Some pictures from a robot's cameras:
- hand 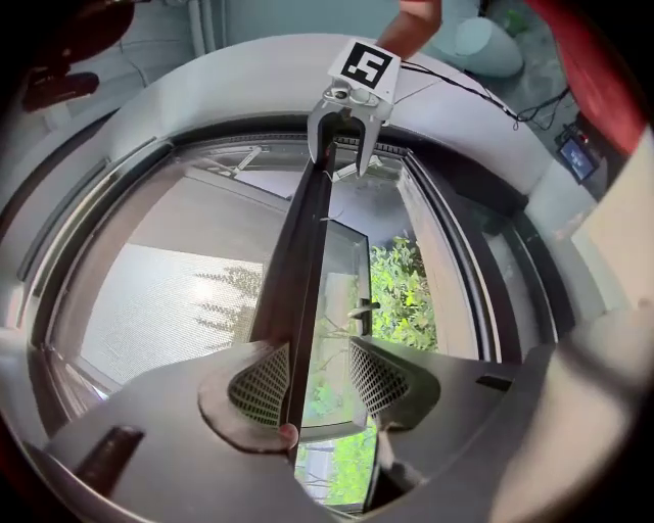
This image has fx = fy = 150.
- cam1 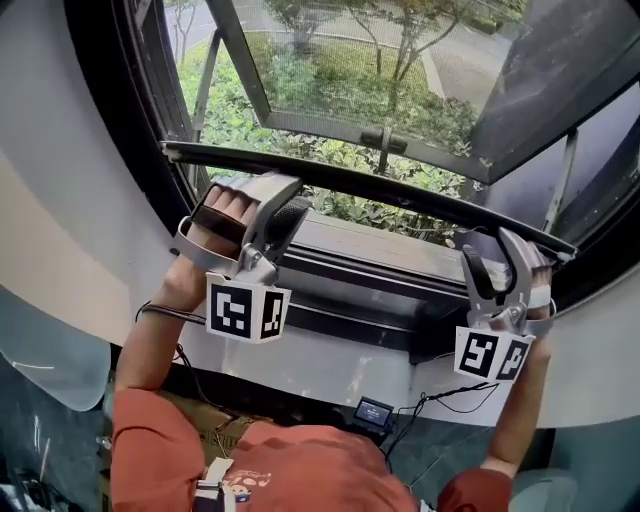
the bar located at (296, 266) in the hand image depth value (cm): 13.0
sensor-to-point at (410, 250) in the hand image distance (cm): 53.6
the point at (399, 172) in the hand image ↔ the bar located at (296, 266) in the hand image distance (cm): 46.0
